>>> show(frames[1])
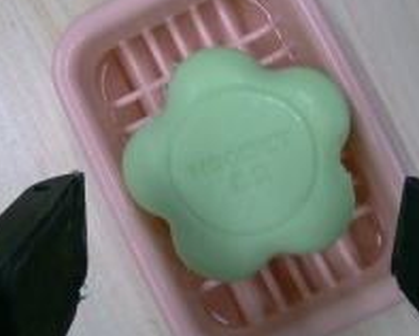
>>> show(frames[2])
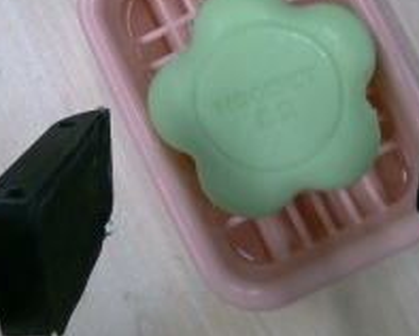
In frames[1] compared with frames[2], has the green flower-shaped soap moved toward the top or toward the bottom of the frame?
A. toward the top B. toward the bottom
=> B
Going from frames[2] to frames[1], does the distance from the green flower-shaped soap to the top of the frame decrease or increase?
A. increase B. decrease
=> A
